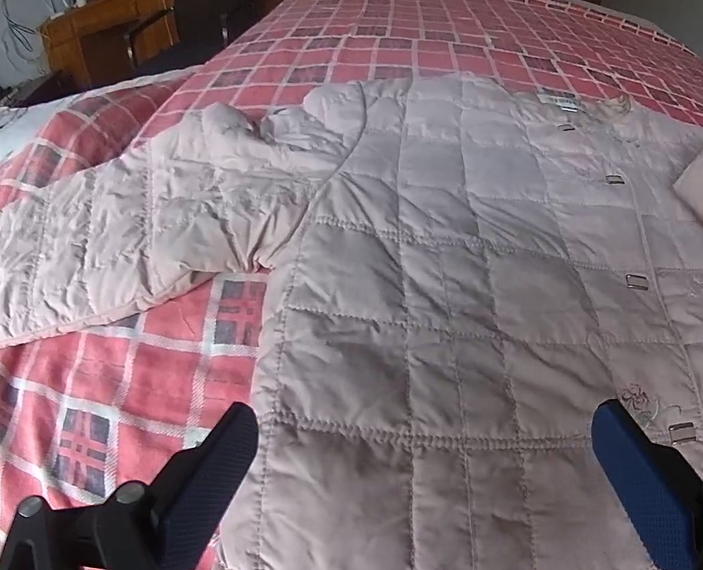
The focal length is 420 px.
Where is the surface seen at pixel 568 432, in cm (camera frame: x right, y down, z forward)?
(9.6, 6.8, 15.9)

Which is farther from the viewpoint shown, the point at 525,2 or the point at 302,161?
the point at 525,2

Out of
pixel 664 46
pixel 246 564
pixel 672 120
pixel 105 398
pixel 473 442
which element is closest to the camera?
pixel 246 564

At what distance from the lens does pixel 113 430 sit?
0.629ft

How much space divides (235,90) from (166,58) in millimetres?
1548

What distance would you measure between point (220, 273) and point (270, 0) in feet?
7.06

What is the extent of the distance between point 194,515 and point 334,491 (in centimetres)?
8.5

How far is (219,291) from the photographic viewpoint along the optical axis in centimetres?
24.8

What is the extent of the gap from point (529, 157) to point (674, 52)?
80.0cm

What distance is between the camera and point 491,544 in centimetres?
13.1

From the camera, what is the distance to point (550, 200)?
26.0cm

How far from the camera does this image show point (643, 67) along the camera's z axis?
19.47 inches

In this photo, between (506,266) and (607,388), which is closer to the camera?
(607,388)

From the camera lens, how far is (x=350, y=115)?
0.33 meters

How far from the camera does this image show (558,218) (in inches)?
9.82

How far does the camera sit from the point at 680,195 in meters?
0.26

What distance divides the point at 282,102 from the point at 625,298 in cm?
35.7

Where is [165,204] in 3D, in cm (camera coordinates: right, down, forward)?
(-13.8, -5.7, 27.6)

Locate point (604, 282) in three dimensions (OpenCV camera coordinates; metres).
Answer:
(0.149, -0.002, 0.212)

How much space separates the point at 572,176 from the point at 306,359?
24.2 cm

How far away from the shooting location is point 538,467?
150mm

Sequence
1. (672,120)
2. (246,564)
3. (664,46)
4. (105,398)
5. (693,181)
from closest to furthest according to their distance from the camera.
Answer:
(246,564), (105,398), (693,181), (672,120), (664,46)

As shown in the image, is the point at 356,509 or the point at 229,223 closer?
the point at 356,509
